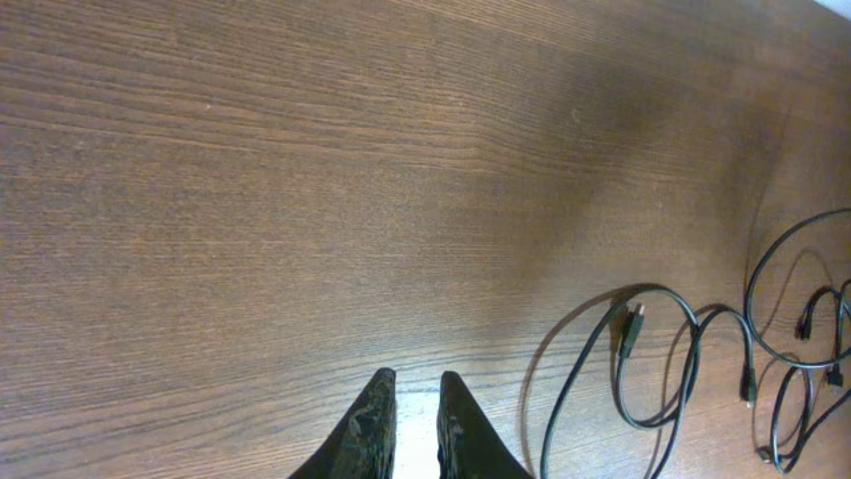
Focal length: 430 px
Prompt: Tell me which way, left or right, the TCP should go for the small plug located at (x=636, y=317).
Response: right

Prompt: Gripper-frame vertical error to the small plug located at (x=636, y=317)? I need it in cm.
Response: down: 16.6

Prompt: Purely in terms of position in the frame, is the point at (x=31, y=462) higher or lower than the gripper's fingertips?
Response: lower

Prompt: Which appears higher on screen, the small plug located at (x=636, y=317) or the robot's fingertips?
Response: the small plug located at (x=636, y=317)

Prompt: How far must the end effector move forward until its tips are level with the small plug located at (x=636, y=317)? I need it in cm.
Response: 25.4

